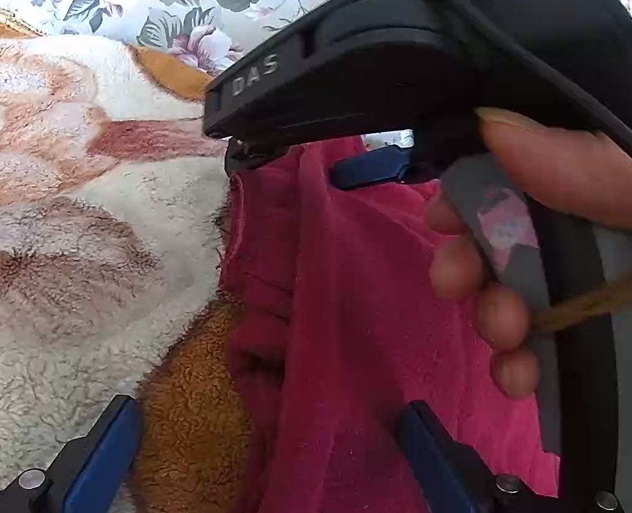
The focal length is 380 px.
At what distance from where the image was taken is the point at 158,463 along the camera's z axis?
9.5cm

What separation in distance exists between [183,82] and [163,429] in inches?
8.65

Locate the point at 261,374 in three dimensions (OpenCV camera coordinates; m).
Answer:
(-0.019, 0.041, 0.127)

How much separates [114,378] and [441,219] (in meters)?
0.11

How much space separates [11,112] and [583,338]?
9.74 inches

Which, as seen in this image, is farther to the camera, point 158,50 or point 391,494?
point 158,50

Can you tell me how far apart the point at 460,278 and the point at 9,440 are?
0.447 ft

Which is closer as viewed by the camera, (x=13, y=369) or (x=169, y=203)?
(x=13, y=369)

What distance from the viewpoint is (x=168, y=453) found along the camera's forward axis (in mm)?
99

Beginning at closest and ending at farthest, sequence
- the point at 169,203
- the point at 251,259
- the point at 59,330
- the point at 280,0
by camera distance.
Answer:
the point at 59,330 → the point at 251,259 → the point at 169,203 → the point at 280,0

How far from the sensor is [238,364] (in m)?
0.13

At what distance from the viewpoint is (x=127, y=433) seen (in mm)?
88

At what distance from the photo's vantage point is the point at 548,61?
55 millimetres

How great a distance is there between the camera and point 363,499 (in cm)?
10.2

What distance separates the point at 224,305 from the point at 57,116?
0.14m

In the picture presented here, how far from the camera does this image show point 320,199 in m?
0.16

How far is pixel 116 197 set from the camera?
0.15 metres

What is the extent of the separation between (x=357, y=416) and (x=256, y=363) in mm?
40

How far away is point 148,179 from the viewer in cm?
16.2

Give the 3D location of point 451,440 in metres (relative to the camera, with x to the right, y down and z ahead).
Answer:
(0.039, 0.050, 0.093)

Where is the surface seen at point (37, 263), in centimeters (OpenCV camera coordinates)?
(-9.7, -0.1, 10.9)

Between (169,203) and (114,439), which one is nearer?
(114,439)

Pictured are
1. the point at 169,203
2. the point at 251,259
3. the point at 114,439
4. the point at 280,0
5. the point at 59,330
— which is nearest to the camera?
the point at 114,439
